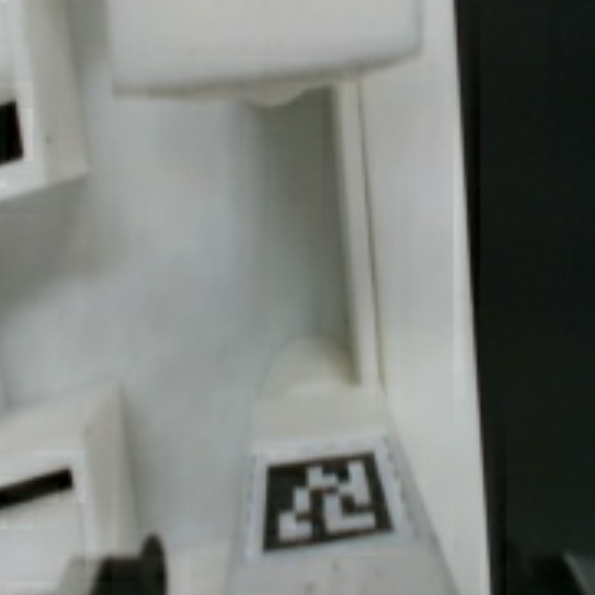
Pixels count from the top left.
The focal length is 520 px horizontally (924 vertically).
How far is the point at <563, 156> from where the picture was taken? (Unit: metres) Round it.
0.14

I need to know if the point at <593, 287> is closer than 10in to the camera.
yes

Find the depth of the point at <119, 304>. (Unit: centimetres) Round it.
14

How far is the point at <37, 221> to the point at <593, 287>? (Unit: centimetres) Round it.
15

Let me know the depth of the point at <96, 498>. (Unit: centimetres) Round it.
12

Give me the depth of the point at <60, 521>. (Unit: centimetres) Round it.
13

